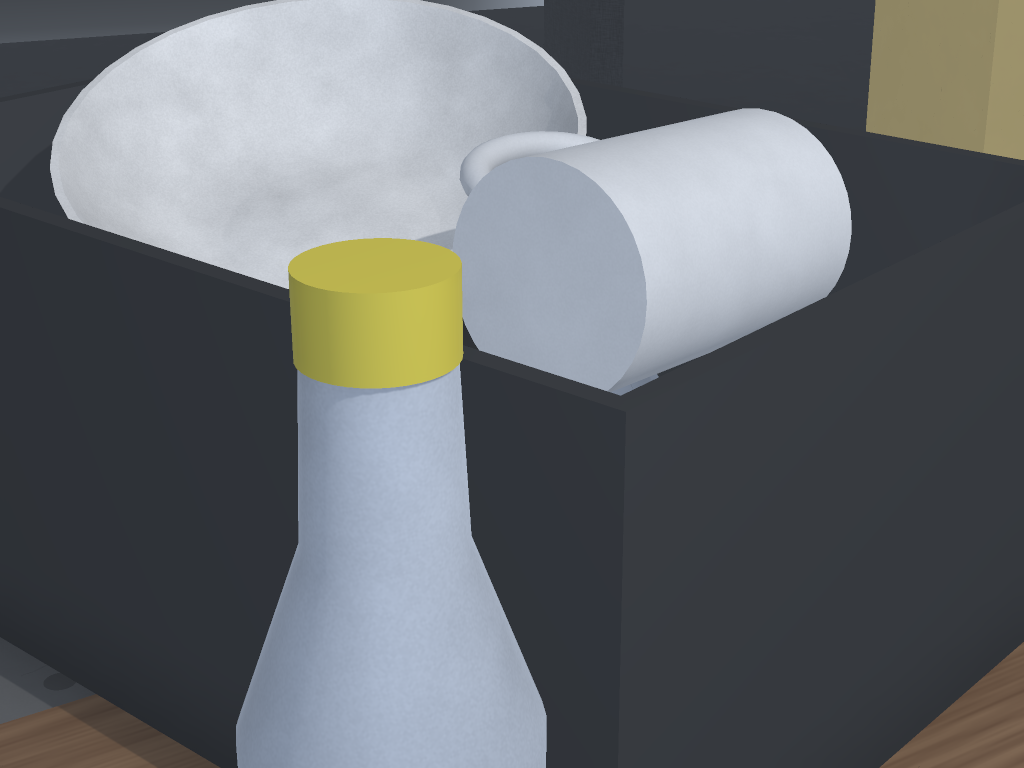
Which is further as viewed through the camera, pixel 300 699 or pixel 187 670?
pixel 187 670

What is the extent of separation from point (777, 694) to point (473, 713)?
0.194 m

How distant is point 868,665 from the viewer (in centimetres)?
52.7

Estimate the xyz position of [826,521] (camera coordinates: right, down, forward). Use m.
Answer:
(0.088, 0.038, 0.481)

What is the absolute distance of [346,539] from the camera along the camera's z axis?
0.302 m

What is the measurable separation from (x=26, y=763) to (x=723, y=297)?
26.9 centimetres

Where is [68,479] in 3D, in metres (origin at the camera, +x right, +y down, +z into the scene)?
(-0.145, 0.031, 0.565)

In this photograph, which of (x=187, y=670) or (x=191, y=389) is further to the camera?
(x=187, y=670)

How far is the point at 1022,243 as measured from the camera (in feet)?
1.755

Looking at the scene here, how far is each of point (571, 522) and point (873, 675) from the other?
6.40 inches

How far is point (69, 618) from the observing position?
0.592 meters

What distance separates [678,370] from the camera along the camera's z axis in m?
0.415

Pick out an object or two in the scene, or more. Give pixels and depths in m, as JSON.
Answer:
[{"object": "mug", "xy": [645, 242], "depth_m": 0.478}]

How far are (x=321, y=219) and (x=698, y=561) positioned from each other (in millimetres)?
265

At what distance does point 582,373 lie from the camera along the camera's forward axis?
0.499 metres

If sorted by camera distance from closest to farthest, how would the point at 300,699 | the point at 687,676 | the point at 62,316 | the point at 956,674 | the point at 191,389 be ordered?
the point at 300,699, the point at 687,676, the point at 191,389, the point at 62,316, the point at 956,674

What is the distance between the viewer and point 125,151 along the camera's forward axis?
0.640m

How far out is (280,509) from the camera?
49.1 centimetres
